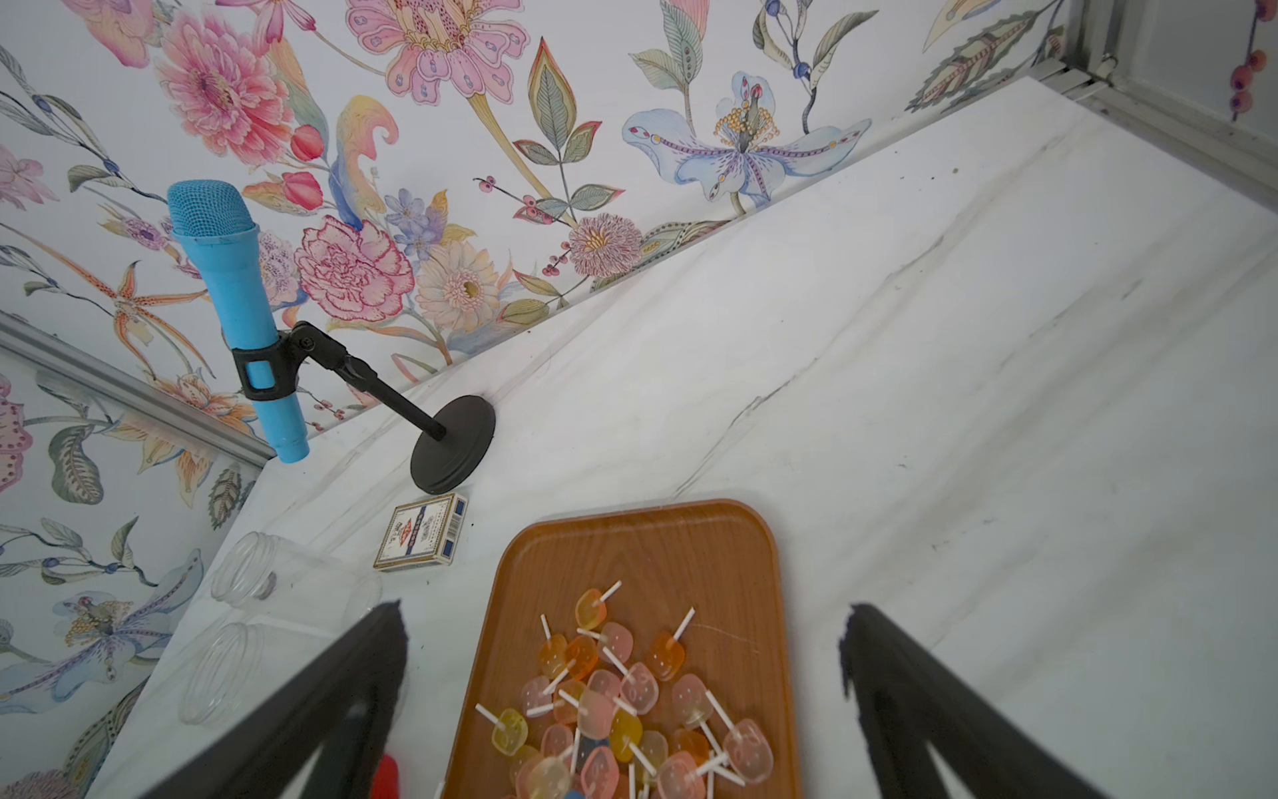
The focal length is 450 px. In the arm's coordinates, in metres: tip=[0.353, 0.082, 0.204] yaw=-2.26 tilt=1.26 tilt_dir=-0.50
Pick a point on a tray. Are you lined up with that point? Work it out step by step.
Tray: at (694, 553)
Where the gripper would land, going straight down: (822, 748)
Offset right in the image ≈ -0.053 m
Offset up in the image ≈ 0.099 m
Image right, in the arm's axes = (cos(yaw), sin(yaw)) = (cos(-2.26), sin(-2.26)) = (-0.636, -0.772)
Image up, in the arm's axes = (-sin(yaw), cos(yaw)) = (0.772, -0.636)
Move = offset right · image right + offset up · image up = -0.053 · (-0.636, -0.772) + 0.099 · (0.772, -0.636) = (0.110, -0.022) m
Target = tip + move = (0.353, 0.082) + (0.110, -0.022) = (0.463, 0.060) m
Distance to move = √(0.110² + (-0.022)²) = 0.112 m
Lined up (within 0.02 m)? 0.112 ≥ 0.02, so no
